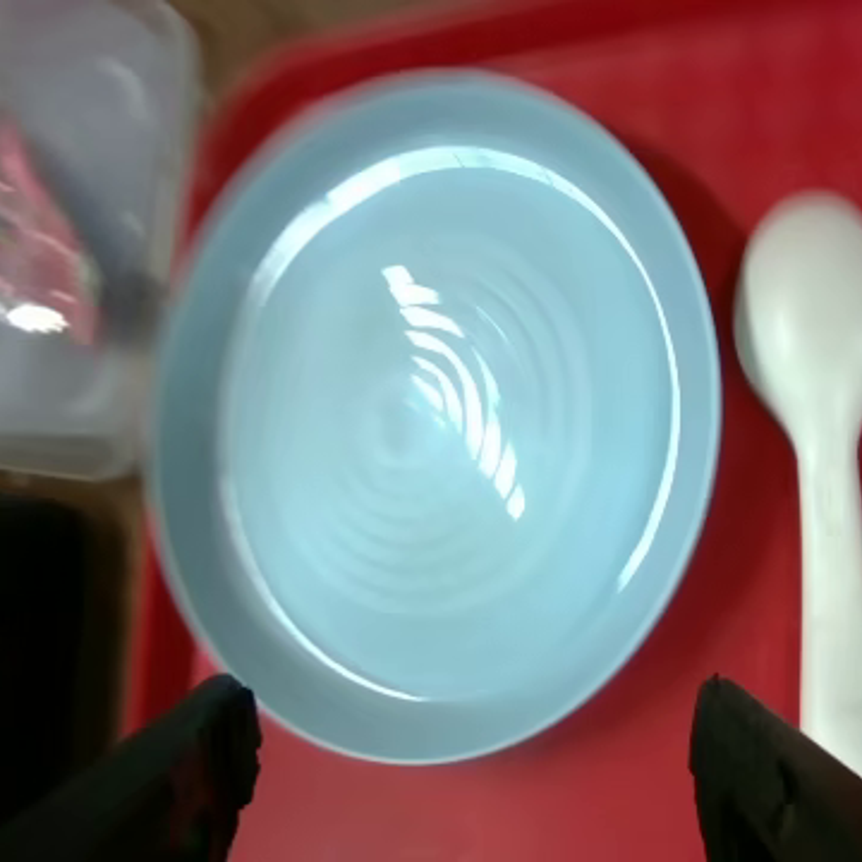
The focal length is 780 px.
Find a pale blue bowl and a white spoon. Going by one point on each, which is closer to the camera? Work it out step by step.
Pale blue bowl: at (436, 439), depth: about 22.4 cm
White spoon: at (820, 312), depth: about 16.9 cm
Comparison: 16.9 < 22.4
Closer: white spoon
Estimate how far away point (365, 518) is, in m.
0.235
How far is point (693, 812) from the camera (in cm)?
18.2
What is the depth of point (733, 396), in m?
0.185
